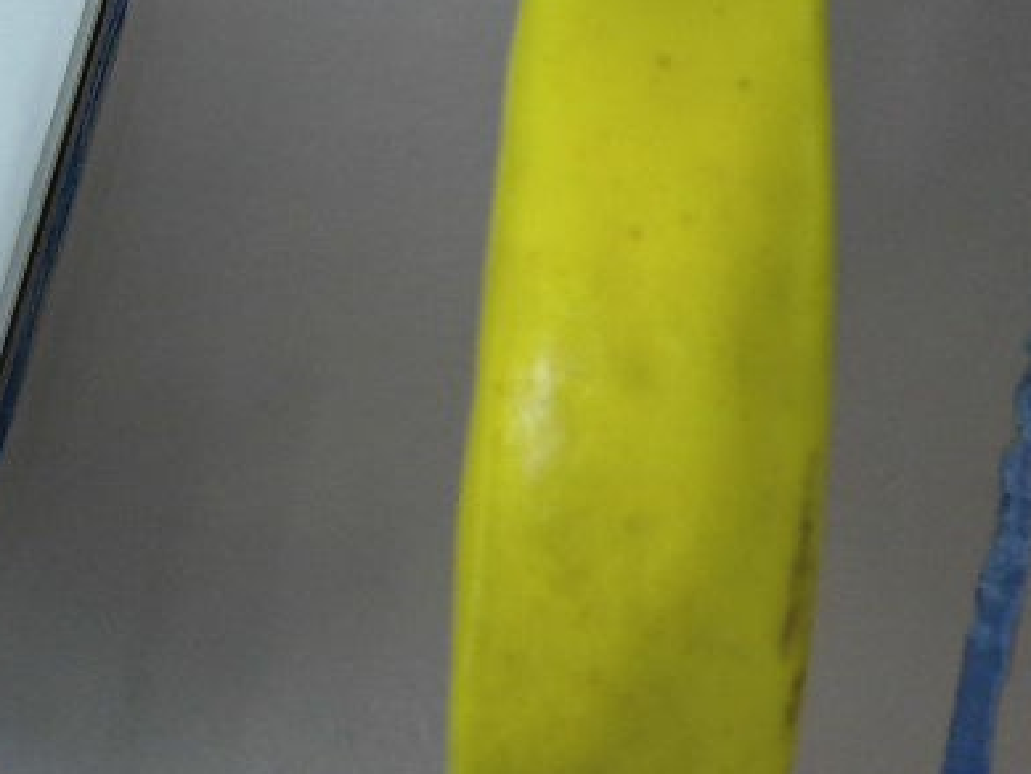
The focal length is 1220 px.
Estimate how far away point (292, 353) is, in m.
0.425
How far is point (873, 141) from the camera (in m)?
0.316
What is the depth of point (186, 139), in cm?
48.9
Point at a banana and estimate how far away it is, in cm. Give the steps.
Location: (653, 369)
Edge pixels: (486, 277), (832, 305)
Span in pixels = sqrt((832 - 486)^2 + (305 - 277)^2) = 347 px
Real span ≈ 3.2 cm
Depth = focal length * real span / span in pixels = 1220 * 3.2 / 347 = 11.3 cm
